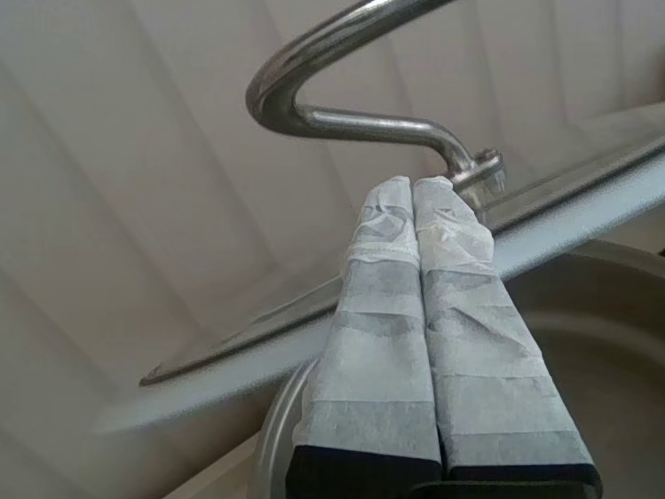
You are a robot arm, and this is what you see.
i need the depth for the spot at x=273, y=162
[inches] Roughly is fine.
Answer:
16 inches
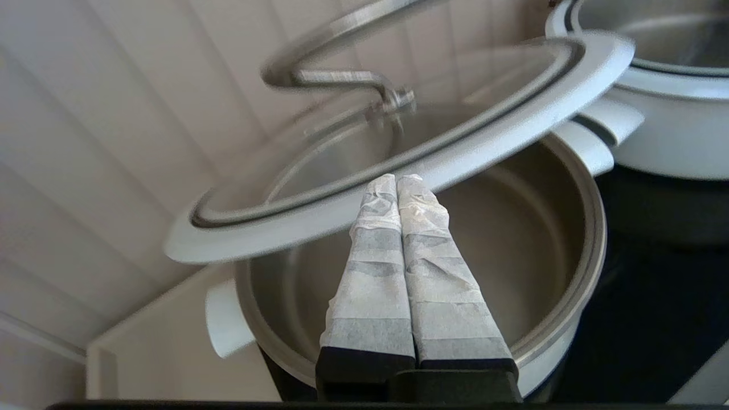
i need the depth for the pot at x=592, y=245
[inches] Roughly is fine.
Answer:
10 inches
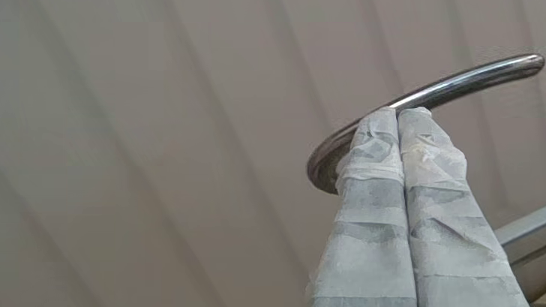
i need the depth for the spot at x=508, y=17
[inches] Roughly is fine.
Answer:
16 inches
